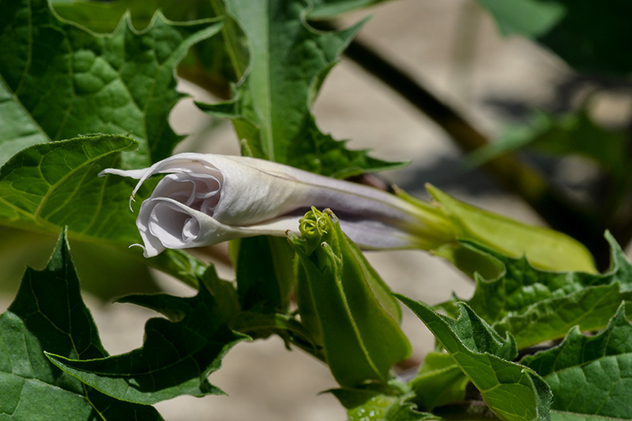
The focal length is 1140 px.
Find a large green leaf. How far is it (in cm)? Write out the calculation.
Pixel: (167, 348)
Edge pixels: (95, 388), (234, 310)
Size in the image = sqrt((234 - 95)^2 + (388 - 310)^2) = 159 px
Real size: about 2.7 cm
Depth = focal length * real size / size in the image = 1140 * 2.7 / 159 = 19.4 cm
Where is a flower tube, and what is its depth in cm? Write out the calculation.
Pixel: (270, 204)
Edge pixels: (103, 172), (450, 223)
Size in the image = sqrt((450 - 103)^2 + (223 - 172)^2) = 351 px
Real size: about 5.8 cm
Depth = focal length * real size / size in the image = 1140 * 5.8 / 351 = 18.8 cm
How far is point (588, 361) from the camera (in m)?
0.195
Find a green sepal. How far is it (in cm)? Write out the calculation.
Pixel: (345, 304)
Edge pixels: (306, 214), (380, 380)
Size in the image = sqrt((380 - 306)^2 + (380 - 214)^2) = 182 px
Real size: about 3.1 cm
Depth = focal length * real size / size in the image = 1140 * 3.1 / 182 = 19.4 cm
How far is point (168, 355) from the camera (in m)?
0.196
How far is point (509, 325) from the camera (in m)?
0.204
